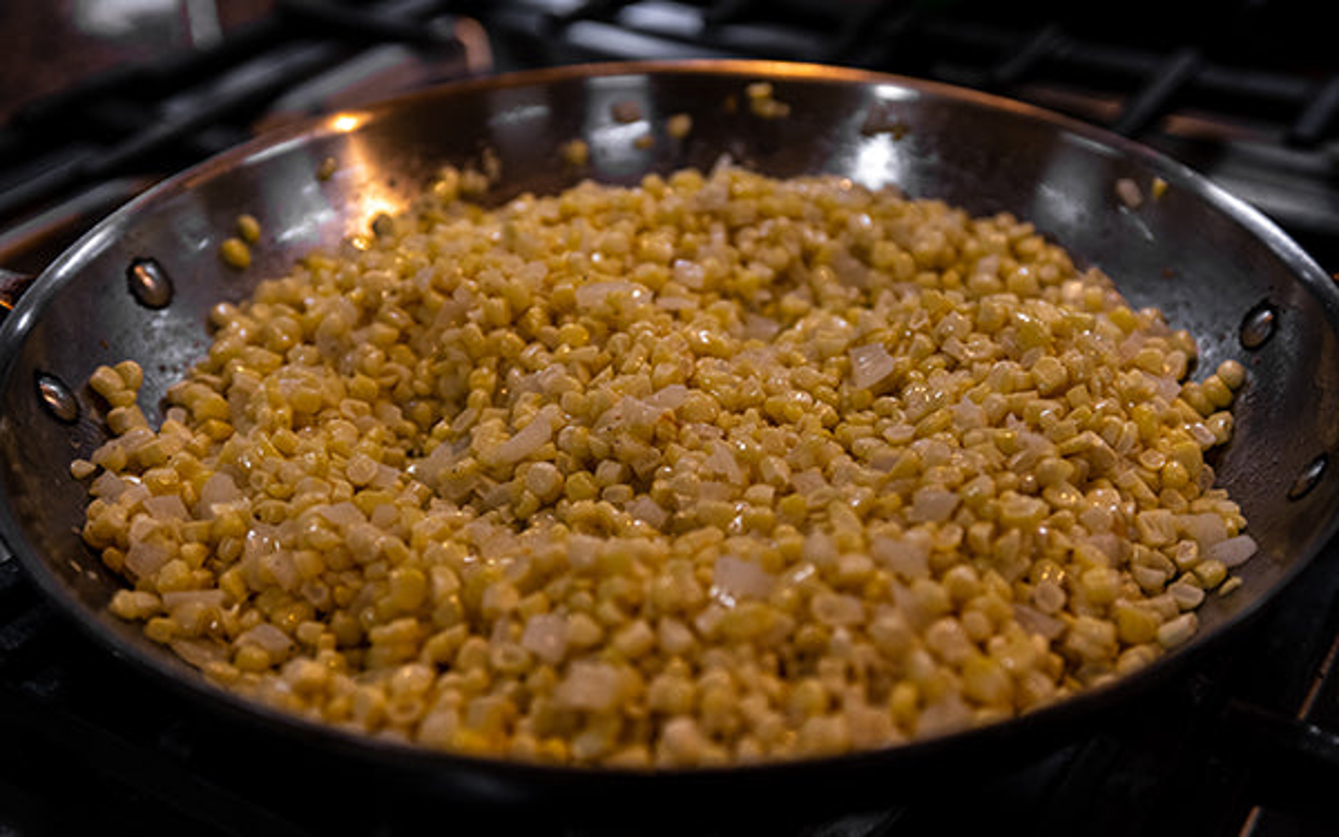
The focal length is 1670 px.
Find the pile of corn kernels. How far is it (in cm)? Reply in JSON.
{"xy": [672, 478], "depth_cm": 38.2}
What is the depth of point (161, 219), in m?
0.450
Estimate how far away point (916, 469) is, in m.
0.373
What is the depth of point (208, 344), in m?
0.455
